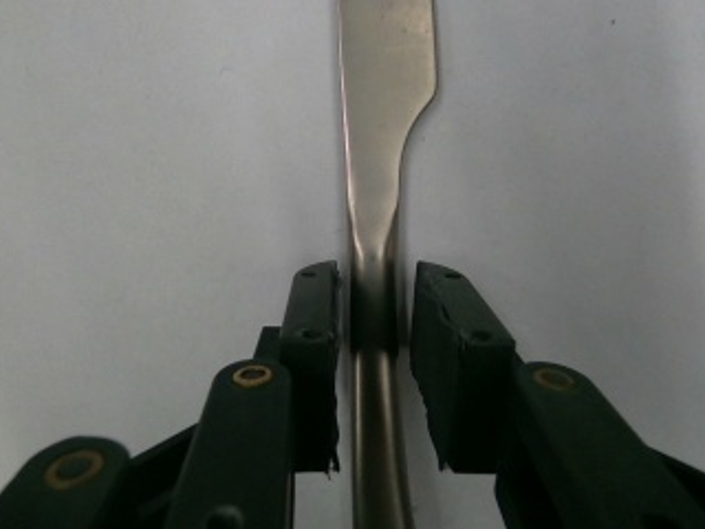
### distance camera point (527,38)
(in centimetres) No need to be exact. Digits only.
11

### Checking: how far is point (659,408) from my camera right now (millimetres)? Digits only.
118

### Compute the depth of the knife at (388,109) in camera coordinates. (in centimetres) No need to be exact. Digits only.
11

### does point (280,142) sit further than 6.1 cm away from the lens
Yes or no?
Yes.

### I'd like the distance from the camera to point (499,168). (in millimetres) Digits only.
109

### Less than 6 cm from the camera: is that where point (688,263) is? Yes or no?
No.

